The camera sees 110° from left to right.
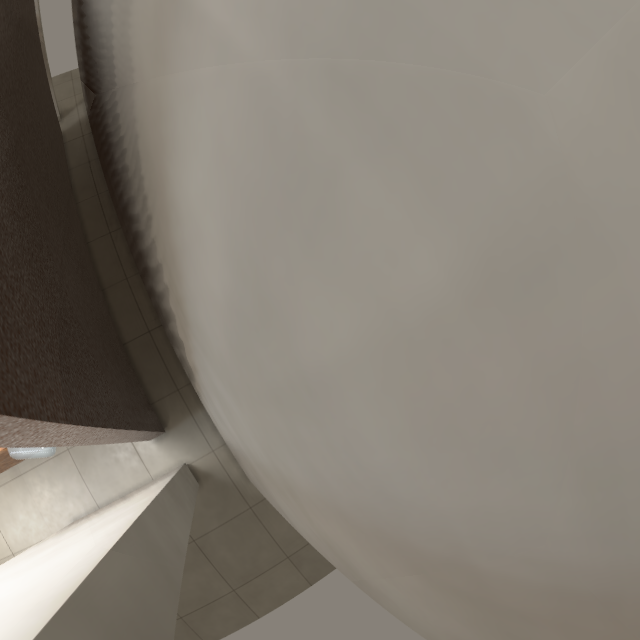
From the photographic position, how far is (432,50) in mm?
42

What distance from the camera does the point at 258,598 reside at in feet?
5.46

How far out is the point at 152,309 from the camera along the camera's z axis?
211.5 centimetres

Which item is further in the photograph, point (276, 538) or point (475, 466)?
point (276, 538)

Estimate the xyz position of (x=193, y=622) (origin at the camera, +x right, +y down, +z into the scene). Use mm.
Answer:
(-846, 2022, 1456)

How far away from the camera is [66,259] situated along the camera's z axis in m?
1.13

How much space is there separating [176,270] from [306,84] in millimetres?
355

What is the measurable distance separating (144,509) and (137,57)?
842 millimetres

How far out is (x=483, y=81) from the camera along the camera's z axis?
3.9 cm

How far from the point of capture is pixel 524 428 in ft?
0.20

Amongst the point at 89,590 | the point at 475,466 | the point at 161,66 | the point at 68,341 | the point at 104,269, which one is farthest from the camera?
the point at 104,269

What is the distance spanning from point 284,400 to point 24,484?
2.50 m

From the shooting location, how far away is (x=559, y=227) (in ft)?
0.13

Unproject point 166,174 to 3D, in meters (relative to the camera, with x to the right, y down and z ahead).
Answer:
(-0.123, -0.116, 0.229)

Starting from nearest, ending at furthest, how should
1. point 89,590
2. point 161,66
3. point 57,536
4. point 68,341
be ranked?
point 161,66
point 89,590
point 68,341
point 57,536

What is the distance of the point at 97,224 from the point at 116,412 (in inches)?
76.64

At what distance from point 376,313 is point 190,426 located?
7.081ft

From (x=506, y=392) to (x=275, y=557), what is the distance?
2.37m

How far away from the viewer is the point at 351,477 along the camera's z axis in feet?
0.58

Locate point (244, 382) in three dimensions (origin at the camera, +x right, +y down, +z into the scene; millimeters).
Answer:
(-73, 60, 311)

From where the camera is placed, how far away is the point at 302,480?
1.032 feet

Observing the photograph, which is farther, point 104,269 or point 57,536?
point 104,269

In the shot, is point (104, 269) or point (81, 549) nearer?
point (81, 549)
